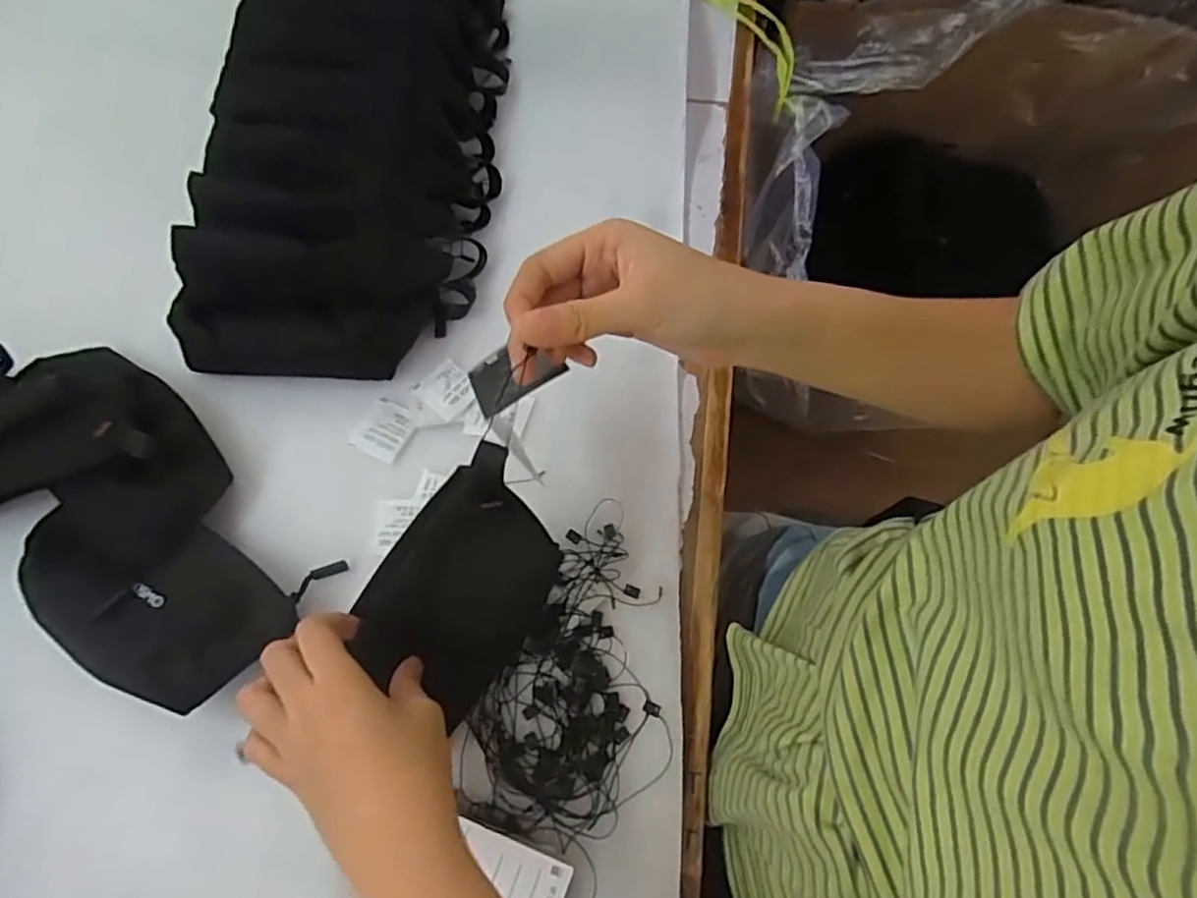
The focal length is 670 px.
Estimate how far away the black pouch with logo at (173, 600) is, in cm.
43.3
